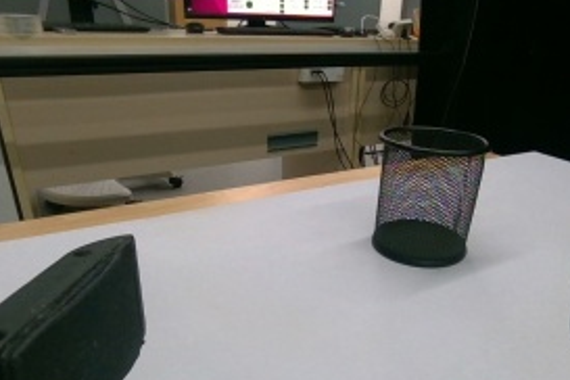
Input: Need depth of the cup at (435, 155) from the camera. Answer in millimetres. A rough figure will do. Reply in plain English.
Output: Somewhere near 332 mm.
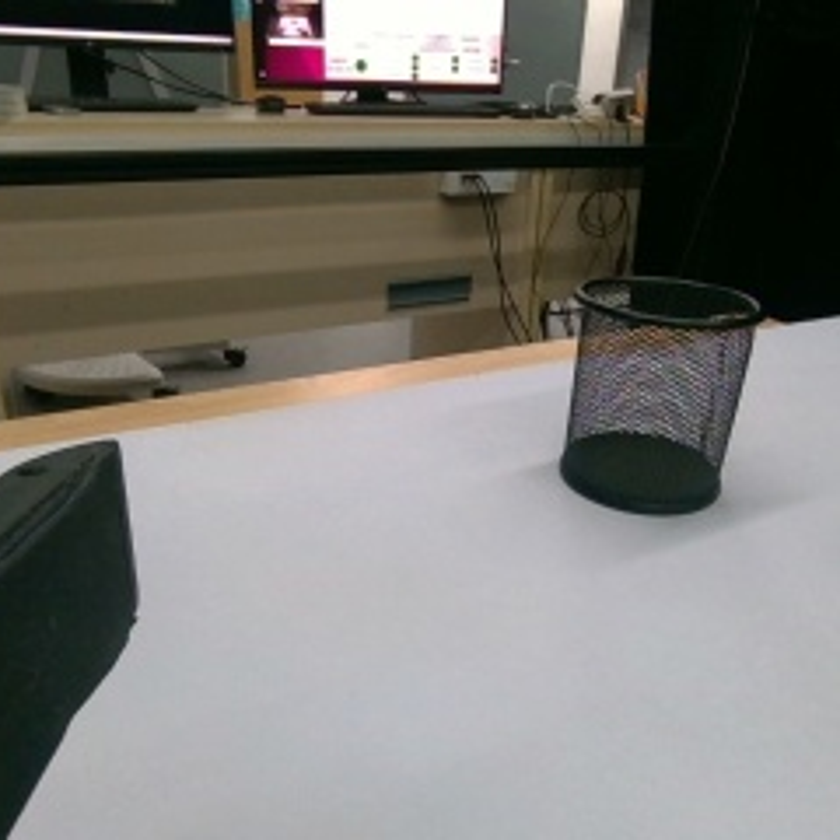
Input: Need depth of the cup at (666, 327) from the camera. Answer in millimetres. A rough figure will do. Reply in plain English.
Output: Somewhere near 332 mm.
